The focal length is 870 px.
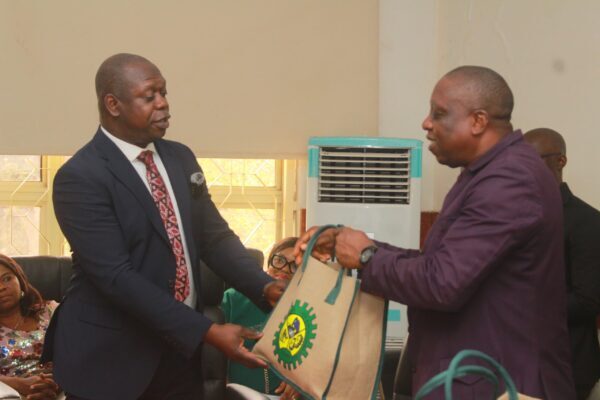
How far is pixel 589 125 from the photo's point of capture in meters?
3.21

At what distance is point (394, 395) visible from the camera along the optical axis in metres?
2.77

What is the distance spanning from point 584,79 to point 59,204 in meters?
2.00

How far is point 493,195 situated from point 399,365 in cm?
106

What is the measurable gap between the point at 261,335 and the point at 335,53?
100 inches

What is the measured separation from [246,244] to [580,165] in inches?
75.0

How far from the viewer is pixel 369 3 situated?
175 inches

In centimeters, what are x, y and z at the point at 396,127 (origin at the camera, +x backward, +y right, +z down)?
(-450, 50, -37)

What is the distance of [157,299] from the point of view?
85.1 inches

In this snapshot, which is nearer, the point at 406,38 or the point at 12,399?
the point at 12,399

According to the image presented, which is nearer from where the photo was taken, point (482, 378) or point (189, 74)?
point (482, 378)

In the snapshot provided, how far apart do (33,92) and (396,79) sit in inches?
71.9

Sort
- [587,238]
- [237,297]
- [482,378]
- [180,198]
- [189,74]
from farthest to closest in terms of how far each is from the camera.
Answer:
1. [189,74]
2. [237,297]
3. [587,238]
4. [180,198]
5. [482,378]

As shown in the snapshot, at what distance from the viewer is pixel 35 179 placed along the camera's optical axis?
14.7 feet

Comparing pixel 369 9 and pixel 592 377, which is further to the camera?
pixel 369 9

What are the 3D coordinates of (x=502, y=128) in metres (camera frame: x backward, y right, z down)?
(-2.02, 0.47, -0.17)

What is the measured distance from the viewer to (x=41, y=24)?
14.0ft

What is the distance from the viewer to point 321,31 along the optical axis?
4406 mm

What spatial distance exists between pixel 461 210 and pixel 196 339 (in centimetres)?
75

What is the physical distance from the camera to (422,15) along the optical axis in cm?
453

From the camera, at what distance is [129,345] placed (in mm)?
2227

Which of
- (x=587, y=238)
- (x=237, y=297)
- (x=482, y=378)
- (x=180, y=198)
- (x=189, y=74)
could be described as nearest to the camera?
(x=482, y=378)

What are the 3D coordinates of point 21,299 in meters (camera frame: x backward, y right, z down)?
(-3.54, -1.13, 0.40)
